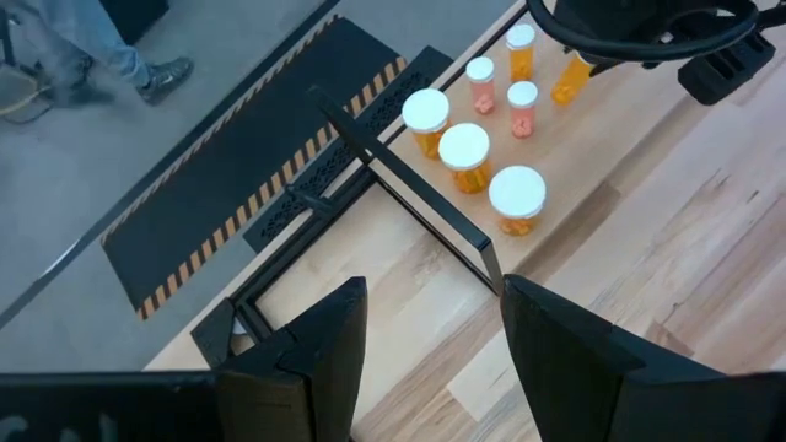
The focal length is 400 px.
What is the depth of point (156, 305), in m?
1.558
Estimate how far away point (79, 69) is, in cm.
217.5
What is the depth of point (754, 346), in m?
0.340
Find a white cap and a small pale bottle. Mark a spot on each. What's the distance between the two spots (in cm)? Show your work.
White cap: pixel (517, 189), depth ~ 32.7 cm
Small pale bottle: pixel (464, 143), depth ~ 35.5 cm
Difference across the image ~ 5.9 cm
Depth difference = 35.5 - 32.7 = 2.8 cm
Distance = sqrt(difference across the image**2 + depth difference**2) = sqrt(5.9**2 + 2.8**2) = 6.5 cm
